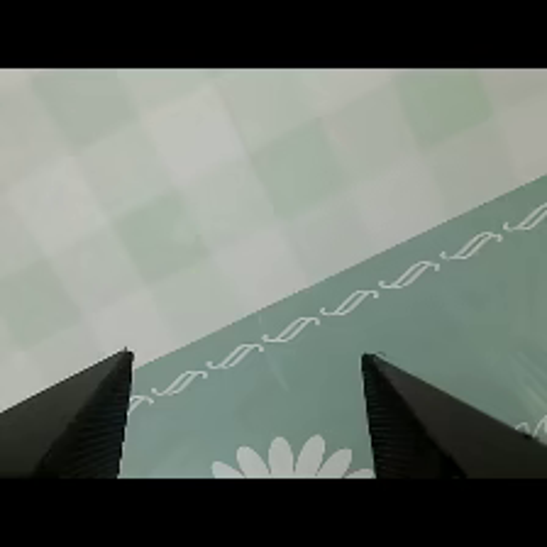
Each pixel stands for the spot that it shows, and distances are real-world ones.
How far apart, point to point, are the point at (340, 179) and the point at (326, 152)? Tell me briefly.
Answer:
approx 1.6 cm
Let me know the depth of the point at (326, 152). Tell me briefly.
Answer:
It's about 29.6 cm away.
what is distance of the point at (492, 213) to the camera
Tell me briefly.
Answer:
The point at (492, 213) sits about 30.7 cm away.
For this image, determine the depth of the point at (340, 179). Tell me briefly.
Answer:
The point at (340, 179) sits about 30.0 cm away.
